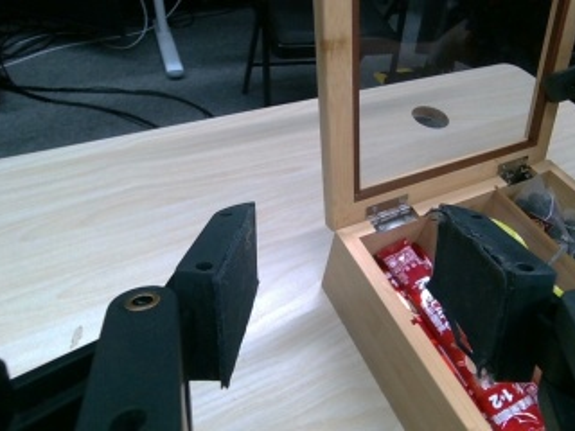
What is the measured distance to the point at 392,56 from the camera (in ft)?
0.794

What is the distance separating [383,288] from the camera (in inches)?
9.49

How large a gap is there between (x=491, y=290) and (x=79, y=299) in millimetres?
307

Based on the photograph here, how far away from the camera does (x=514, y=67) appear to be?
11.60 inches

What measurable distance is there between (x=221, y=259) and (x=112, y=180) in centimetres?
35.1

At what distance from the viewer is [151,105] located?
1.525 meters

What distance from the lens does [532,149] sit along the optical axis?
33.0 centimetres

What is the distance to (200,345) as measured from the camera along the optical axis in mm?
77

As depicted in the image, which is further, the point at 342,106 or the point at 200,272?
the point at 342,106

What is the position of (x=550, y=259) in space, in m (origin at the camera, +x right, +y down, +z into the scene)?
(0.197, 0.033, 0.277)

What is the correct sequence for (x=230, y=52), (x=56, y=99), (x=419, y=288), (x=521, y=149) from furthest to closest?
(x=230, y=52) → (x=56, y=99) → (x=521, y=149) → (x=419, y=288)

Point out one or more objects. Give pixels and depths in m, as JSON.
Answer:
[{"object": "hinges", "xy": [390, 214], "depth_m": 0.283}]

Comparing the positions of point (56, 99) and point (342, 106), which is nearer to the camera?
point (342, 106)

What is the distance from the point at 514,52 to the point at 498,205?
0.394 feet

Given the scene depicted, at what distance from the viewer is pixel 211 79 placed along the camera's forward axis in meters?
1.674

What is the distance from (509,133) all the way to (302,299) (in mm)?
225

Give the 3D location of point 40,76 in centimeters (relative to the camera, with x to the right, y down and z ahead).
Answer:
(-96.4, -54.6, 158.7)

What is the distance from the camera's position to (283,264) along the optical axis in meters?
0.338
